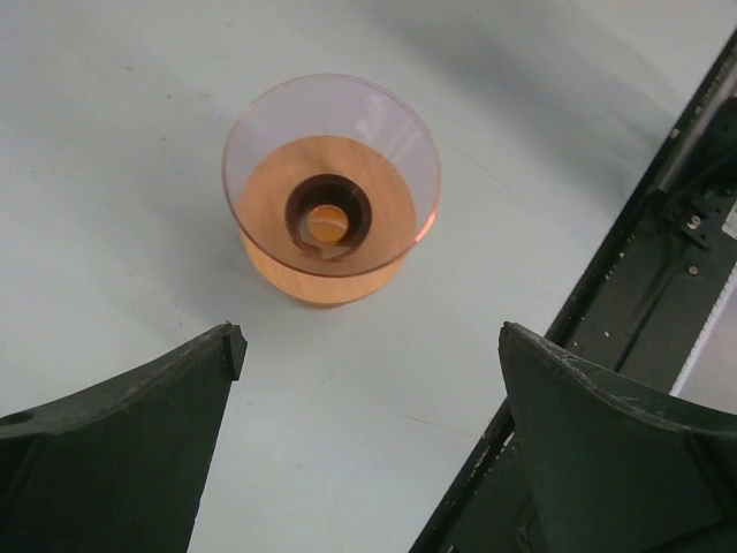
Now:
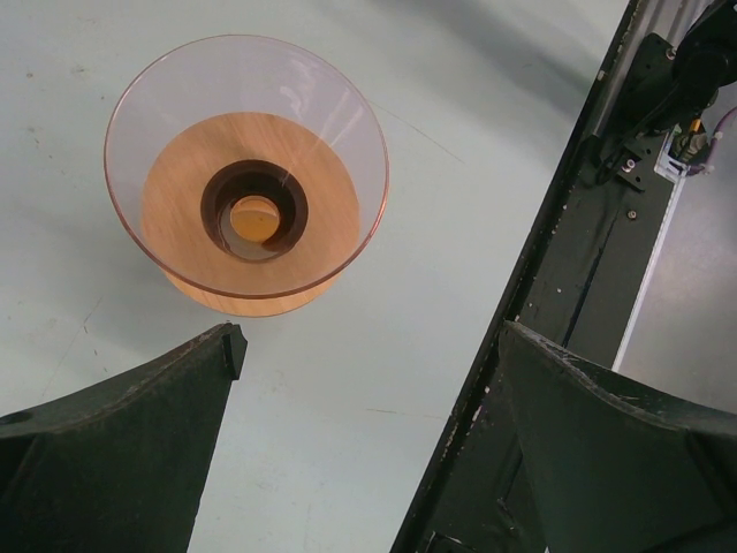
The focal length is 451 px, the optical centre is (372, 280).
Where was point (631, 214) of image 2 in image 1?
[692, 270]
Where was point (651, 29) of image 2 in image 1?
[732, 93]
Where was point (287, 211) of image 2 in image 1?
[354, 220]
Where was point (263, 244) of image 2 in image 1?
[330, 244]
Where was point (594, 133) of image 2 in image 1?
[661, 187]
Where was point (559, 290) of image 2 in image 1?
[606, 334]
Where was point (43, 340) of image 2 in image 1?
[142, 307]
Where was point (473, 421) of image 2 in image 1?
[504, 446]
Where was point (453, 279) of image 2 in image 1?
[500, 308]
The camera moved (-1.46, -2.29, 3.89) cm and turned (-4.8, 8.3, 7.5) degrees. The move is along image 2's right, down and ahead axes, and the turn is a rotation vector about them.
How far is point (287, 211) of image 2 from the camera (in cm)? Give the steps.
Match in image 1: (354, 220)
Lens distortion: small
With the camera's turn undone = (354, 220) rotated by (4.8, -8.3, -7.5) degrees = (277, 187)
Shift in y = 187 − 211 = -24 px
Pixels from centre = 187 − 280 = -93 px
Depth = (focal length × move down − pixels from centre × move ahead) ÷ shift = (451 × (-2.29) − (-93) × 3.89) ÷ (-24) = (-1032.79 − (-361.77)) ÷ (-24) = -671.02 ÷ (-24) = 28.0 cm
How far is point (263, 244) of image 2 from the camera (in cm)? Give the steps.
Match in image 1: (330, 244)
Lens distortion: small
With the camera's turn undone = (330, 244) rotated by (4.8, -8.3, -7.5) degrees = (255, 215)
Shift in y = 215 − 244 = -29 px
Pixels from centre = 215 − 280 = -65 px
Depth = (focal length × move down − pixels from centre × move ahead) ÷ shift = (451 × (-2.29) − (-65) × 3.89) ÷ (-29) = (-1032.79 − (-252.85)) ÷ (-29) = -779.94 ÷ (-29) = 26.9 cm
